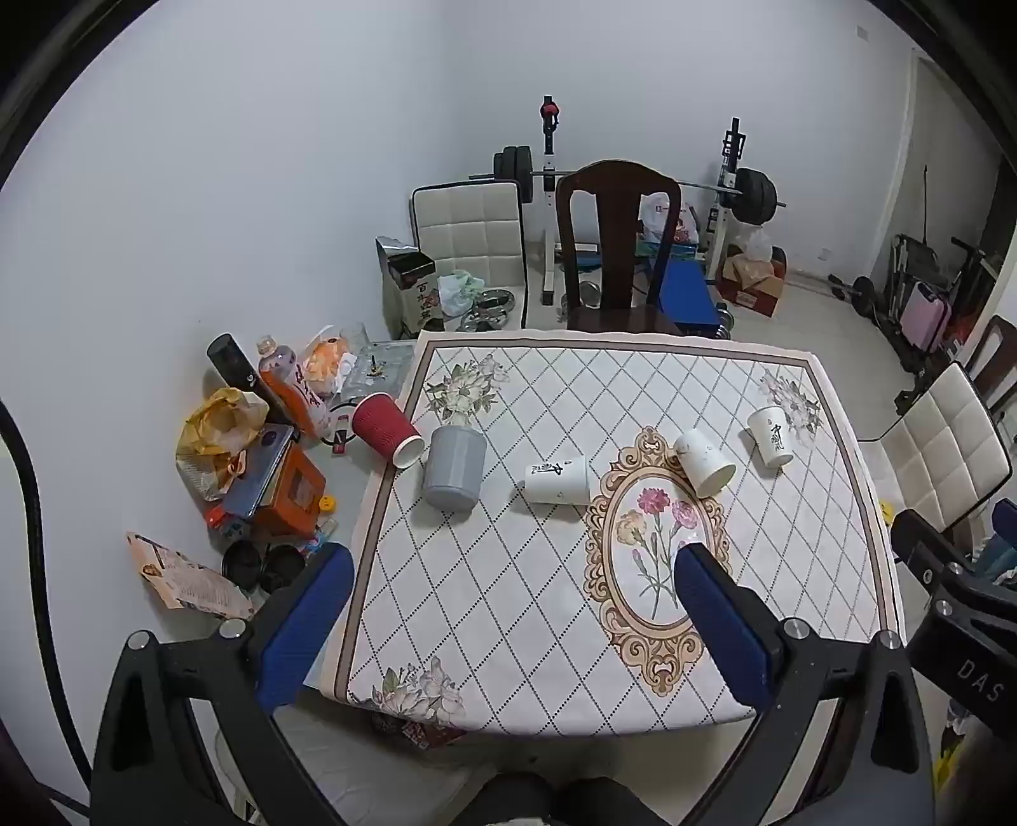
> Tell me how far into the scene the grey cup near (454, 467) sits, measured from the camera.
approx. 19.7 inches
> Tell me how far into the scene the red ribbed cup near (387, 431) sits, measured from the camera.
approx. 21.9 inches
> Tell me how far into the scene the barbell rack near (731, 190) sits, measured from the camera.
approx. 57.7 inches
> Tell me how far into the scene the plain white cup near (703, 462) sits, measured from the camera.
approx. 19.1 inches
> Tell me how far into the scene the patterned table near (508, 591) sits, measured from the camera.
approx. 18.3 inches
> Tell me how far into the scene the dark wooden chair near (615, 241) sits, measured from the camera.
approx. 44.1 inches
